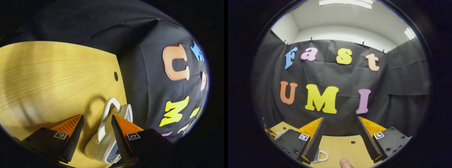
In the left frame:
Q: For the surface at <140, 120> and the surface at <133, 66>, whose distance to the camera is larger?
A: My answer is the surface at <140, 120>.
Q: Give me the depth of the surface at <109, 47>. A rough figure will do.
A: About 427 millimeters.
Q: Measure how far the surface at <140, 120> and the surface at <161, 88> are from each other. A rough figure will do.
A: Just about 376 millimeters.
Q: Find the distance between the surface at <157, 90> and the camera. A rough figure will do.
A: Roughly 438 millimeters from the viewpoint.
